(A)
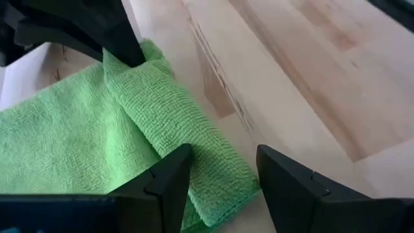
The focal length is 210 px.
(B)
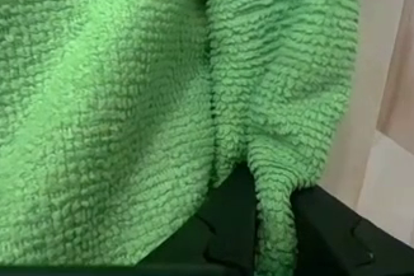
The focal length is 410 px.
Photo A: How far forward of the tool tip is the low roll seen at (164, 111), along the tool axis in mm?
About 16 mm

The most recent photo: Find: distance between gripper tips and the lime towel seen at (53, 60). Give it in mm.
About 62 mm

